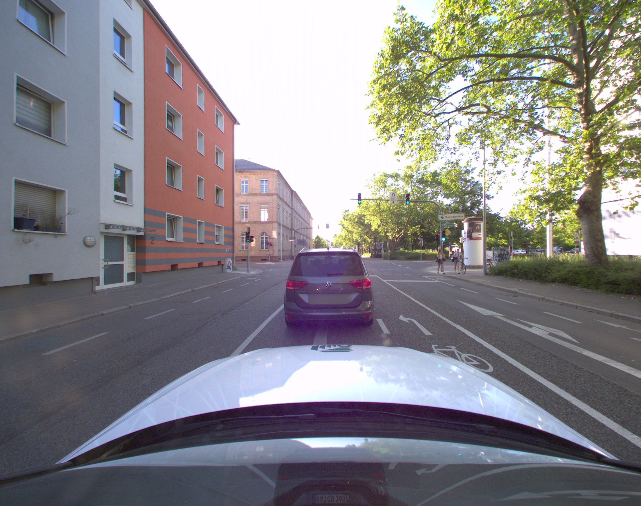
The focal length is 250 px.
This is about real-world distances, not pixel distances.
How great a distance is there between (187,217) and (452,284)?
14450 millimetres

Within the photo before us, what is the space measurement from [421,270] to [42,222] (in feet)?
69.0

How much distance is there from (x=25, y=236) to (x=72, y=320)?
3.12m

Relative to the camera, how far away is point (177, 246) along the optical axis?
44.1 feet

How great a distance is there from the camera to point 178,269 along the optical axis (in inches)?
542

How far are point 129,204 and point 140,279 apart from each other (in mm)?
3204

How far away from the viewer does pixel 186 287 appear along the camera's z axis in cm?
1096

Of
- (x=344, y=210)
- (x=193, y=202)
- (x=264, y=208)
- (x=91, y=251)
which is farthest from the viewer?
(x=344, y=210)

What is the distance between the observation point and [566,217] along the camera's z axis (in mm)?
11867

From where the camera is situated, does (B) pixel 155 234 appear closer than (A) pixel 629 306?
No

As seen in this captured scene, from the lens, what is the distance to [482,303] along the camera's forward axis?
24.1 ft

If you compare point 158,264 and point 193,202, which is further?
point 193,202

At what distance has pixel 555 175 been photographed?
1143 centimetres

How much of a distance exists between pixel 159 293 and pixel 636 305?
14882 mm

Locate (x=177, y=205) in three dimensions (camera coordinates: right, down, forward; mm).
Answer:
(-7563, -2473, 13472)

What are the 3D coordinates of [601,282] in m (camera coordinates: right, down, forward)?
(9.57, 0.99, 8.21)

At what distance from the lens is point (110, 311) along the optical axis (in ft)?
22.7

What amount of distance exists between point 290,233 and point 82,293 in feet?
130

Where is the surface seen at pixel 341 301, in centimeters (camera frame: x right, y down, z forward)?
(39, 86, 447)

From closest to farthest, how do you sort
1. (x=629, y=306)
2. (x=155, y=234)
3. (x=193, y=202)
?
(x=629, y=306) < (x=155, y=234) < (x=193, y=202)

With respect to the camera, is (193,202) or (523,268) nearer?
(523,268)

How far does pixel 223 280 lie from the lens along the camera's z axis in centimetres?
1396

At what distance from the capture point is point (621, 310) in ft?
20.1
